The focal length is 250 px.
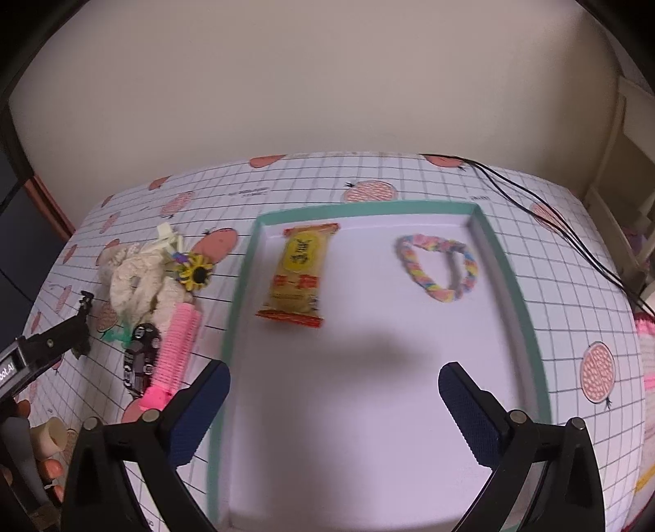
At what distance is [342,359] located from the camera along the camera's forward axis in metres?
0.182

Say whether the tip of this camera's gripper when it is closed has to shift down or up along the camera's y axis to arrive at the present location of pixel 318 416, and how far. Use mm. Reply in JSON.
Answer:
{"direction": "down", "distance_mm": 53}

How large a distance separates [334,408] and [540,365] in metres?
0.153

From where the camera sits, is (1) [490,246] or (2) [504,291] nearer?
(2) [504,291]

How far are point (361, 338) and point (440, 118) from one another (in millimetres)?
370

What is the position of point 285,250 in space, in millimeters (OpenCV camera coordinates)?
(-41, -33, 217)

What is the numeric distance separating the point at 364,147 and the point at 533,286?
337 millimetres

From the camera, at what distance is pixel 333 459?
0.143 metres

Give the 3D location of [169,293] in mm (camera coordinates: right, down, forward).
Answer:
(-159, 4, 211)

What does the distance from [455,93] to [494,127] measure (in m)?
0.089

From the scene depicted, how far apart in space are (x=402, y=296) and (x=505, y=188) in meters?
0.250

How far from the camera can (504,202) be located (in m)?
0.261

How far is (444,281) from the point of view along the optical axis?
0.676 feet

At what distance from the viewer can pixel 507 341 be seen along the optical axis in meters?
0.167

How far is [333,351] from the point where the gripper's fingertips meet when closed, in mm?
58

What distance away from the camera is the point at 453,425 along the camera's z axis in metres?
0.142

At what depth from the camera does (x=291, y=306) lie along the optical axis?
19.1 cm

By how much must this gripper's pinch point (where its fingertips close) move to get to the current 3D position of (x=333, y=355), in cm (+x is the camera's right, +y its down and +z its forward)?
(0.0, 1.3, 5.6)

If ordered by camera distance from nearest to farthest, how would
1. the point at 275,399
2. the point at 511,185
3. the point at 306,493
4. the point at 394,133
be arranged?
the point at 306,493
the point at 275,399
the point at 511,185
the point at 394,133

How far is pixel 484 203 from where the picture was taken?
26.2 cm

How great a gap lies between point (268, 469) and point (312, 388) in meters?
0.071

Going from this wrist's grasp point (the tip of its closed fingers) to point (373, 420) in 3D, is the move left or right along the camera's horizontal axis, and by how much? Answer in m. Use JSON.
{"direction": "right", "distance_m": 0.028}

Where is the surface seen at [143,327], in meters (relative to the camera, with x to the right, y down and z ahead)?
(-0.177, 0.036, 0.186)

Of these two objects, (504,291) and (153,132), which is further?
(153,132)

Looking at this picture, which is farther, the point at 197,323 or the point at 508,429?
the point at 197,323

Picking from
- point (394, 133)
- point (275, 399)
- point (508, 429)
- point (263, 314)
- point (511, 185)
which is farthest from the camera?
point (394, 133)

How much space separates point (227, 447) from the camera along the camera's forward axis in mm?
147
